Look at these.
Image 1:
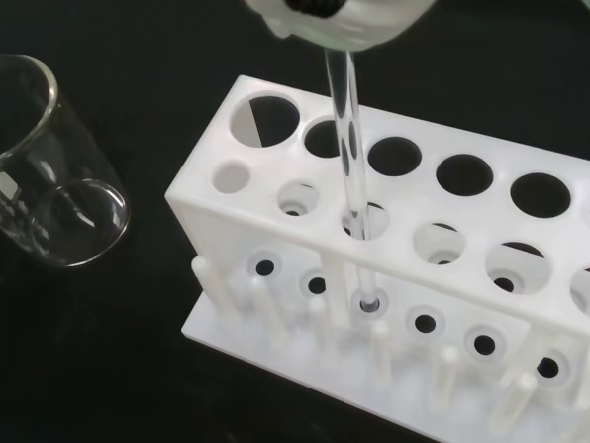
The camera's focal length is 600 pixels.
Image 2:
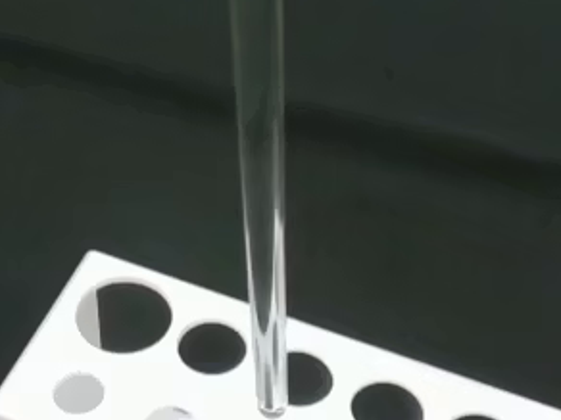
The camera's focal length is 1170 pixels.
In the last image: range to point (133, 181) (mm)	540
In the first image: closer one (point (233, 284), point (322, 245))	point (322, 245)
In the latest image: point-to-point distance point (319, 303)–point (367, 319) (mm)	21
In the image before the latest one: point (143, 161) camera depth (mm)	380
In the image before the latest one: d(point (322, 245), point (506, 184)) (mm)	74
